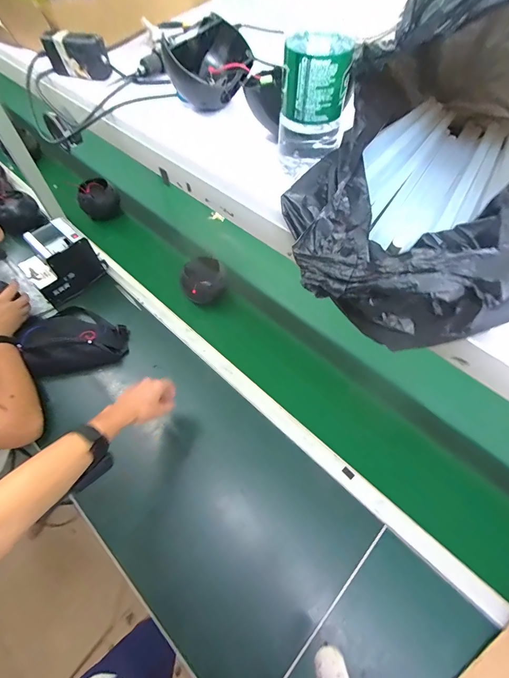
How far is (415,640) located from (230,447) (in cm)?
47.5

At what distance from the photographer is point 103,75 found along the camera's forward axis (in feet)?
1.764

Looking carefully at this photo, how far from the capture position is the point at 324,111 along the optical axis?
0.322m

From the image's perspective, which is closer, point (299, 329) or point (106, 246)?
point (299, 329)

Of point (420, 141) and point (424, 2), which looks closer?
point (424, 2)

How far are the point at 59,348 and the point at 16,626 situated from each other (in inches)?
42.81

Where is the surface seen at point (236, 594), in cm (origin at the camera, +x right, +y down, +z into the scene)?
(-3.7, 51.5, 65.0)

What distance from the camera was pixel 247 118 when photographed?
64.0 centimetres

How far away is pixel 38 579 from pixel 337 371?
134.4 centimetres

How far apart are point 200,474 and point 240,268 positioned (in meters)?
0.771

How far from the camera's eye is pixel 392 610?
54.8 cm

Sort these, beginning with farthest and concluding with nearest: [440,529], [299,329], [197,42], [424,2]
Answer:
1. [299,329]
2. [440,529]
3. [197,42]
4. [424,2]

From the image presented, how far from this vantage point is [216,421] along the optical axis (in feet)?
2.617

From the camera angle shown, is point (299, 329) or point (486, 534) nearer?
point (486, 534)

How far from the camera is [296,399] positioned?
0.832 m

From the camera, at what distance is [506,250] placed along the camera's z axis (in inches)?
8.60

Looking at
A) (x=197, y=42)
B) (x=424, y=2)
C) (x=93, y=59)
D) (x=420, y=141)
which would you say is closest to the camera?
(x=424, y=2)

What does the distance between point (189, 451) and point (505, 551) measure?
621 millimetres

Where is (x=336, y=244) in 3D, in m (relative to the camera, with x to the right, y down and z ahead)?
(0.072, -0.083, 0.292)

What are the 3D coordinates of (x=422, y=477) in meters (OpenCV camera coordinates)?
(0.347, 0.286, 0.670)

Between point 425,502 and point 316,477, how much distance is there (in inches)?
8.75

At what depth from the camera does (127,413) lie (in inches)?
21.46

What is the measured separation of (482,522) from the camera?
57.2 cm
